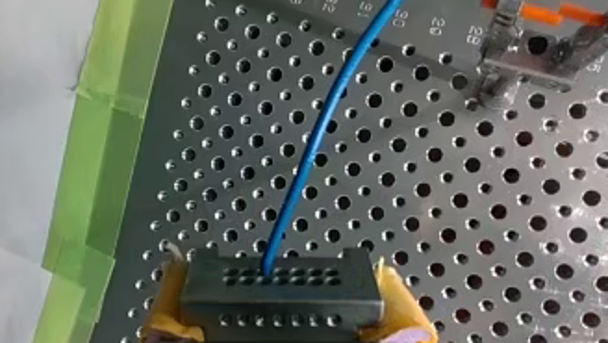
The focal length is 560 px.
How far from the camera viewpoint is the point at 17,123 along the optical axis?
0.370 meters

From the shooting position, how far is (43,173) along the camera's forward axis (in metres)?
0.366

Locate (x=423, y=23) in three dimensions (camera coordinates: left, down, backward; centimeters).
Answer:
(-6.4, -7.9, -31.1)

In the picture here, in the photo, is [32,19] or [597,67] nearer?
[597,67]

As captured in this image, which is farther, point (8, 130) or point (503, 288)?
point (8, 130)

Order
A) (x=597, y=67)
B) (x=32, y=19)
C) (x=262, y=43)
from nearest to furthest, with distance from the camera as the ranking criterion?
1. (x=597, y=67)
2. (x=262, y=43)
3. (x=32, y=19)

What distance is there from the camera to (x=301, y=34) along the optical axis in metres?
0.325

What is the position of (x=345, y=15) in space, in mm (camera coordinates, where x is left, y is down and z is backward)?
(-23, -87, -320)

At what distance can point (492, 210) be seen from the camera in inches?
12.24

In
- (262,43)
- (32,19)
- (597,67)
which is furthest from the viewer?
(32,19)

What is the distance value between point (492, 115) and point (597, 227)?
78mm

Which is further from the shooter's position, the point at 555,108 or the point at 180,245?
the point at 180,245

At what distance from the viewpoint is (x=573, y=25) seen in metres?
0.294

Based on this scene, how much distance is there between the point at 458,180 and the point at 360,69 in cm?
8.2

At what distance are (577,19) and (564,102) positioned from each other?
0.164 meters

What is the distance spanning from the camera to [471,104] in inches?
12.17

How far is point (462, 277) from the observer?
0.309 meters

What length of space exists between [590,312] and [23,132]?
0.360 meters

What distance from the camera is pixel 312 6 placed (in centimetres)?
32.4

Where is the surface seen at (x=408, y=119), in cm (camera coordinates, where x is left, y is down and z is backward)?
(-5.7, -2.8, -31.4)

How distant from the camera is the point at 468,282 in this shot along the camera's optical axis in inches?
12.31

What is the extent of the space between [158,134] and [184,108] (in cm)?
2.4

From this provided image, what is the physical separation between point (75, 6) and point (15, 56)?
5.5 centimetres
